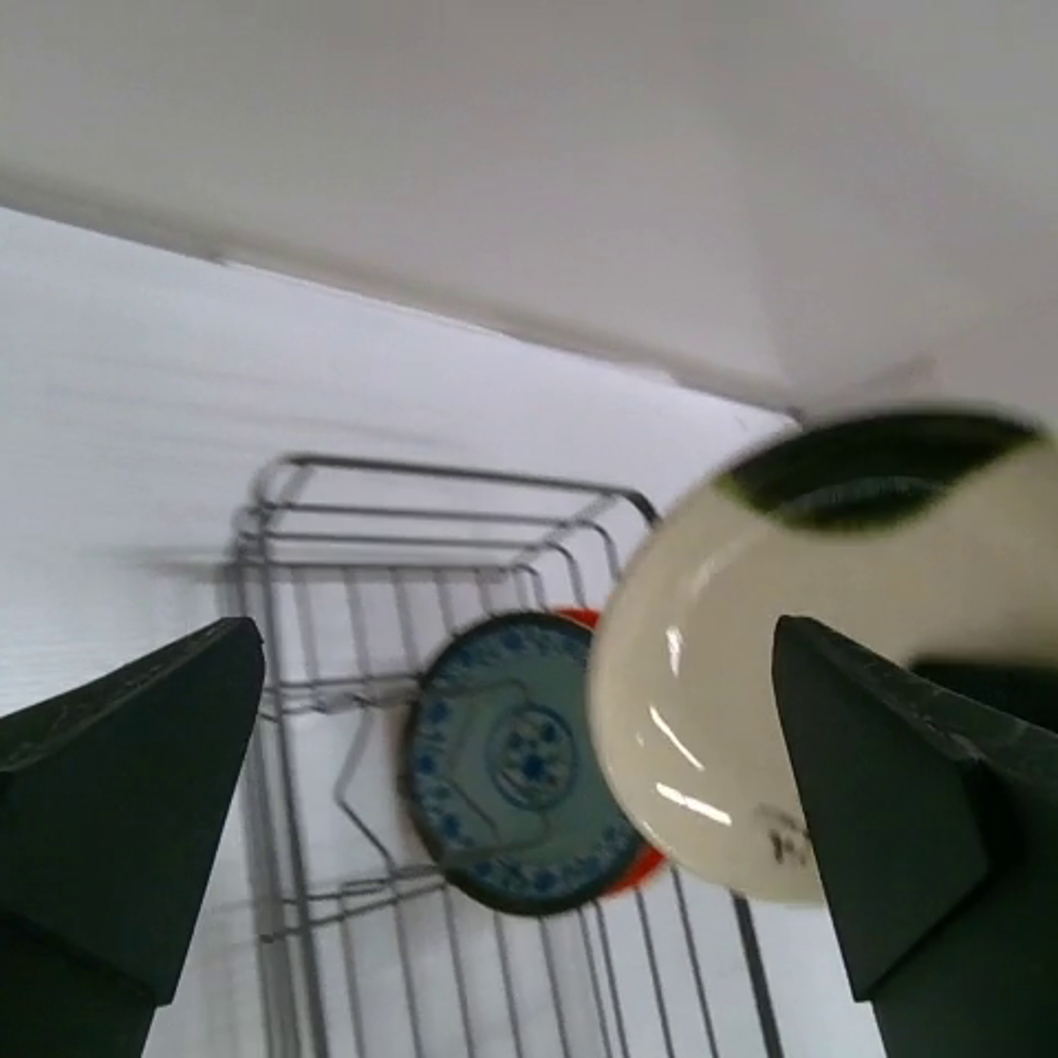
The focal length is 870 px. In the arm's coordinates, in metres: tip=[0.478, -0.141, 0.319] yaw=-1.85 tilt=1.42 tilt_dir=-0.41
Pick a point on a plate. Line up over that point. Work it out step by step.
Plate: pixel (962, 534)
Where the gripper would land: (48, 835)
Error right in the picture: about 0.114 m
Error up in the picture: about 0.045 m
Picture right, in the arm's axes = (cos(yaw), sin(yaw)) = (cos(-1.85), sin(-1.85)) = (-0.276, -0.961)
Picture up, in the arm's axes = (-sin(yaw), cos(yaw)) = (0.961, -0.276)
Move = error right * picture right + error up * picture up = 0.114 * (-0.276, -0.961) + 0.045 * (0.961, -0.276) = (0.012, -0.122) m
Goal = tip + move = (0.478, -0.141) + (0.012, -0.122) = (0.490, -0.263) m
Length of the move = sqrt(0.012^2 + (-0.122)^2) = 0.123 m
Lined up before moving (within 0.02 m)? 0.123 >= 0.02, so no
